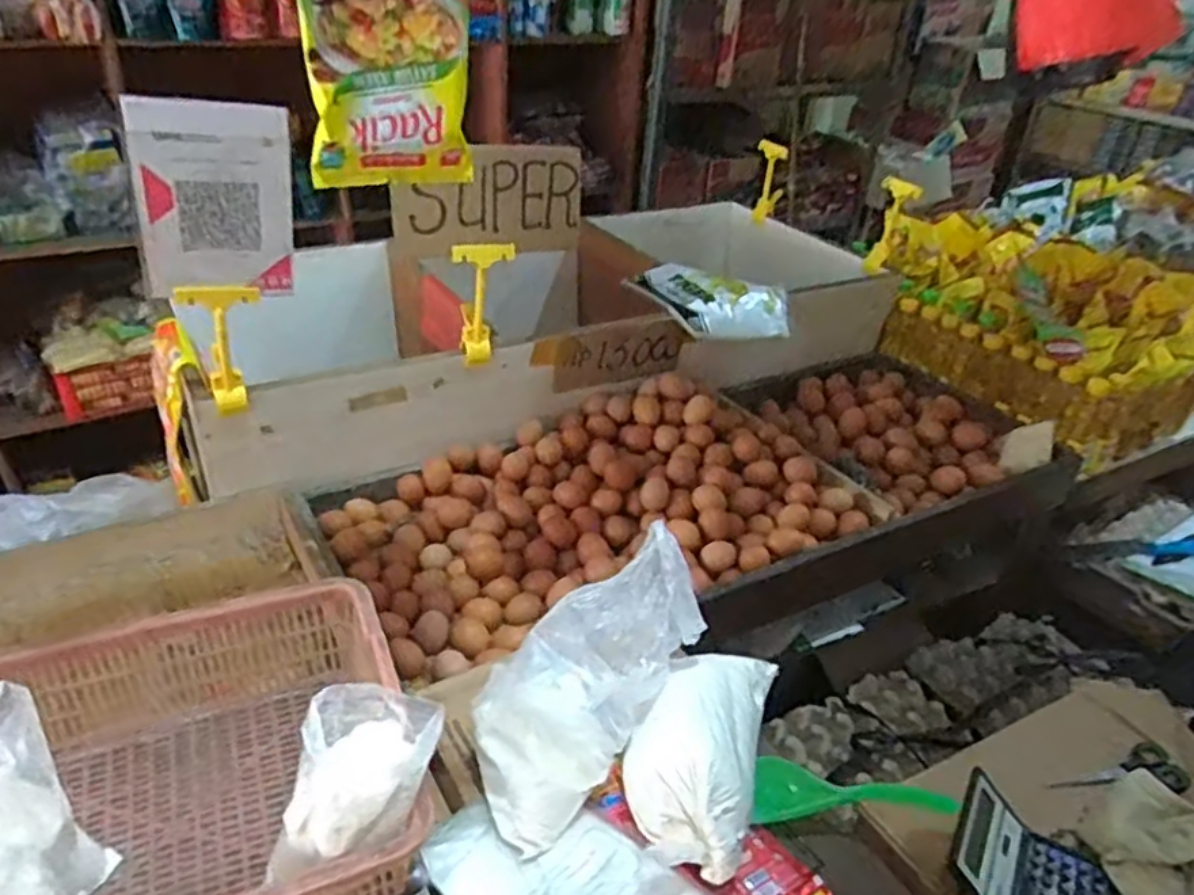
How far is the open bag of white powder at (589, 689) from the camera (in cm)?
68.0
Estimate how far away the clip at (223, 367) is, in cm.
94.7
